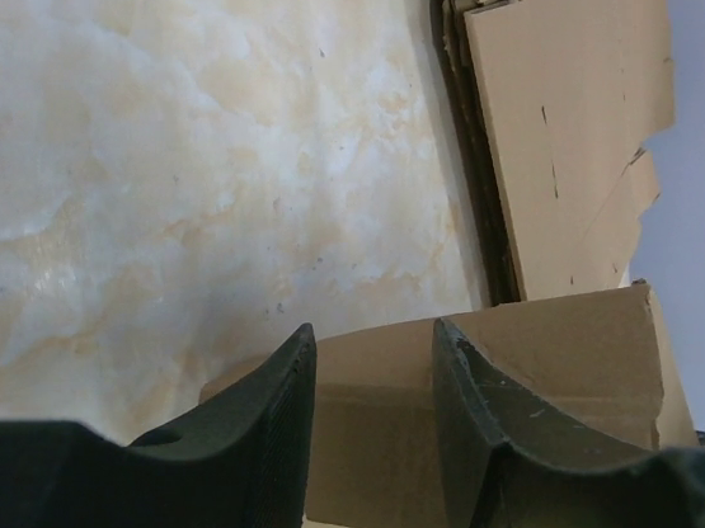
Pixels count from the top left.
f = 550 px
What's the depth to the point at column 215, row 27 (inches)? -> Around 7.2 in.
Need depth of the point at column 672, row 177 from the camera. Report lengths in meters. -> Around 0.646 m.
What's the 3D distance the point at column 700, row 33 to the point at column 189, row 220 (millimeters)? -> Around 659 mm.
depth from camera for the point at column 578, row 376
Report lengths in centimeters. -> Around 13.2 cm.
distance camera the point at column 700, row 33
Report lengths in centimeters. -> Around 59.5 cm.
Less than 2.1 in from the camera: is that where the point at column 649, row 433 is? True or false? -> False.
